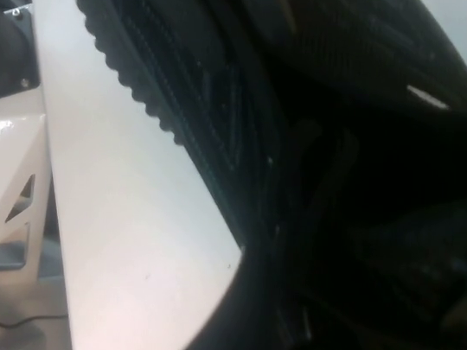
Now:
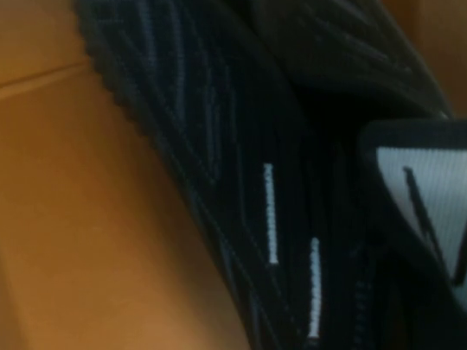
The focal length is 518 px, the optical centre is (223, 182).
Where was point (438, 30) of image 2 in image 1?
out of view
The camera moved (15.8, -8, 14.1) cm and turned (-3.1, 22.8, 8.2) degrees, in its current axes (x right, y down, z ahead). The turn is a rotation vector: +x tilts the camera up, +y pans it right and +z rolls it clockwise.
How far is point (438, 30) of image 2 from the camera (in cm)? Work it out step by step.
Same point in image 1: out of view, so can't triangulate
Estimated depth ≈ 23.2 cm
